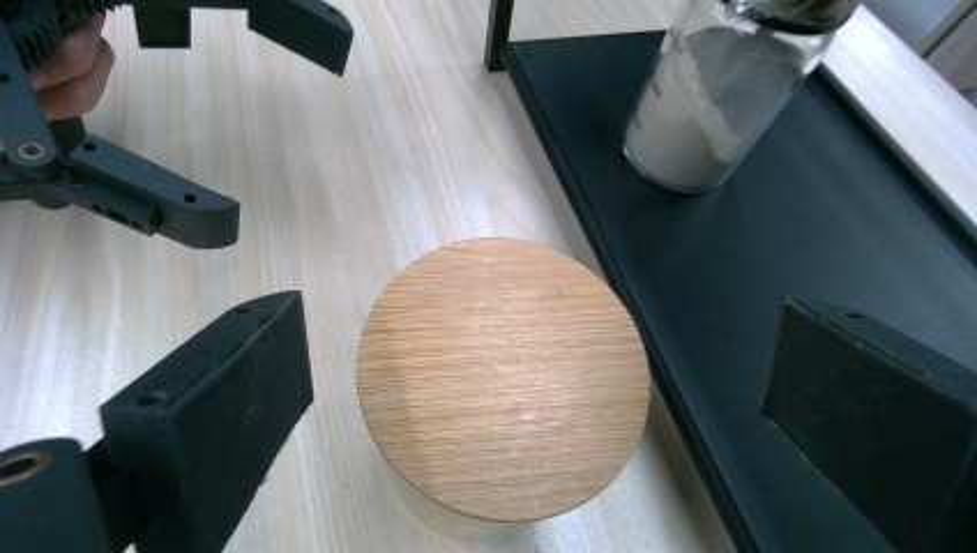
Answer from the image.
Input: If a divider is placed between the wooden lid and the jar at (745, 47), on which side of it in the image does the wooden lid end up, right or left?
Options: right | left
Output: left
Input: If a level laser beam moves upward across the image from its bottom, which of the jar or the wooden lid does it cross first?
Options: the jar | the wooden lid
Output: the wooden lid
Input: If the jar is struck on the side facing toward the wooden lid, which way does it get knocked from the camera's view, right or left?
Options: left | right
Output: right
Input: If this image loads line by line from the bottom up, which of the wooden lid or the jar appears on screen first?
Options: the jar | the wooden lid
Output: the wooden lid
